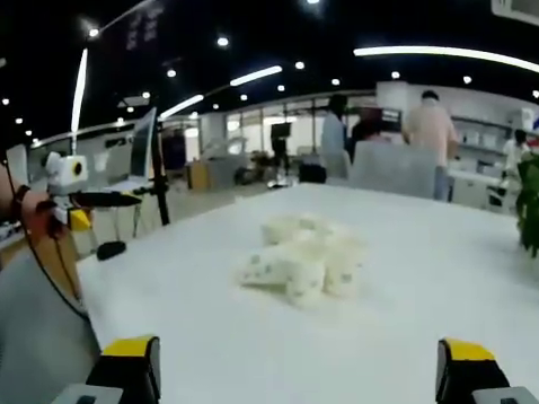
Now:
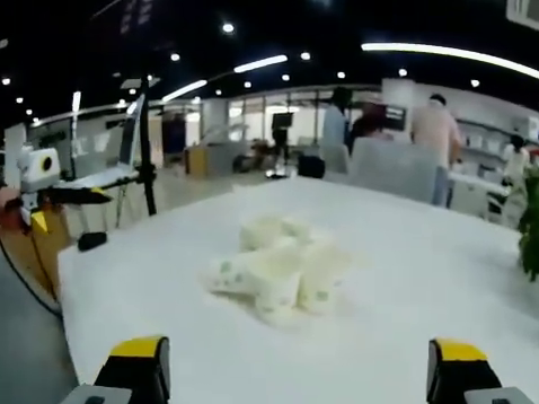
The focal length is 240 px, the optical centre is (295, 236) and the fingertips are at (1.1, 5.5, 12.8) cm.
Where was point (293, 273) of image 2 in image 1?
[319, 259]
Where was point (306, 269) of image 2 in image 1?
[328, 256]
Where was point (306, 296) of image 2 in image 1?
[331, 280]
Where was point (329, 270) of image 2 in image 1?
[350, 255]
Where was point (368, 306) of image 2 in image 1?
[386, 289]
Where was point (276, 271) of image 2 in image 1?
[306, 255]
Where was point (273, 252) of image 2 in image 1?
[296, 243]
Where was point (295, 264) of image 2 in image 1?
[320, 251]
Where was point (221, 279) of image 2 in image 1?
[252, 271]
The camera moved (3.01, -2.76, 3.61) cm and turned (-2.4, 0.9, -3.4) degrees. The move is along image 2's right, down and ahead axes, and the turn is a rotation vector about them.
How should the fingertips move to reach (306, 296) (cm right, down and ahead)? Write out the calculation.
Match in image 1: (331, 280)
Lens distortion: small
Without the rotation = (331, 280) rotated by (2.4, -0.9, 3.4) degrees = (325, 272)
Disparity in y = 272 - 296 = -24 px
Pixels from centre = 272 - 236 = 36 px
Depth = (focal length * move down - pixels from centre * move ahead) / disparity = (240 * (-2.76) - 36 * 3.61) / (-24) = (-662.4 - 129.96) / (-24) = -792.36 / (-24) = 33.0 cm
Right of the camera: about 1.4 cm
Down from the camera: about 8.4 cm
Offset = (right, down, depth) - fingertips = (1.4, 8.4, 33.0) - (1.1, 5.5, 12.8) = (0.3, 2.9, 20.2) cm
Between the fingers? no
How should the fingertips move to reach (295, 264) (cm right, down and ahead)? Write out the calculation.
Match in image 1: (320, 251)
Lens distortion: small
Without the rotation = (320, 251) rotated by (2.4, -0.9, 3.4) degrees = (316, 242)
Disparity in y = 242 - 264 = -22 px
Pixels from centre = 242 - 236 = 6 px
Depth = (focal length * move down - pixels from centre * move ahead) / disparity = (240 * (-2.76) - 6 * 3.61) / (-22) = (-662.4 - 21.66) / (-22) = -684.06 / (-22) = 31.1 cm
Right of the camera = (x - centre x) * depth / focal length = (295 - 295) * 31.1 / 240 = 0.0 cm
Down from the camera = (y - centre y) * depth / focal length = (264 - 236) * 31.1 / 240 = 3.6 cm
Offset = (right, down, depth) - fingertips = (0.0, 3.6, 31.1) - (1.1, 5.5, 12.8) = (-1.1, -1.9, 18.3) cm
Between the fingers? no
